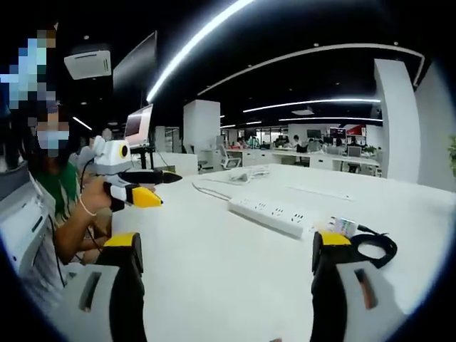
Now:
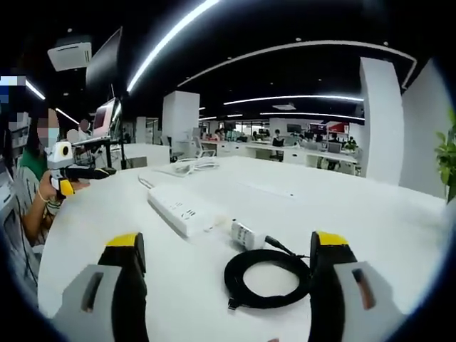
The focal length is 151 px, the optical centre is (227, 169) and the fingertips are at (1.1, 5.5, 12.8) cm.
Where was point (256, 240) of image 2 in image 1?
[355, 228]
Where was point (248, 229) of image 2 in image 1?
[350, 221]
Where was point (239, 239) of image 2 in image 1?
[342, 231]
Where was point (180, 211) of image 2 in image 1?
[287, 216]
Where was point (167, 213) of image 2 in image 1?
[270, 219]
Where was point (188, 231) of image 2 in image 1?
[302, 233]
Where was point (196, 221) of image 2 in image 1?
[305, 223]
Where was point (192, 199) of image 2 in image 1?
[285, 205]
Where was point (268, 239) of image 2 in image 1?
[360, 226]
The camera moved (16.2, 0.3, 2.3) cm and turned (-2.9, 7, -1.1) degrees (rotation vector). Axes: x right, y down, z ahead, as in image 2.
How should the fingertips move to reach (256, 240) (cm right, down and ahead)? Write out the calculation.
Same point in image 1: (355, 228)
Lens distortion: too large to triangulate
Depth by eye ~ 18.7 cm
Right of the camera ~ 4.0 cm
Down from the camera ~ 9.6 cm
From the fingertips = (right, down, depth) - fingertips = (4.0, 9.6, 18.7) - (1.1, 5.5, 12.8) = (2.9, 4.1, 5.9) cm
Is that point where the fingertips would close? no
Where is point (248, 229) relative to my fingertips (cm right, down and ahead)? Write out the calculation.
Same point in image 1: (350, 221)
Lens distortion: too large to triangulate
Depth by eye ~ 19.6 cm
Right of the camera ~ 2.9 cm
Down from the camera ~ 8.2 cm
From the fingertips = (right, down, depth) - fingertips = (2.9, 8.2, 19.6) - (1.1, 5.5, 12.8) = (1.8, 2.7, 6.8) cm
Is that point where the fingertips would close? no
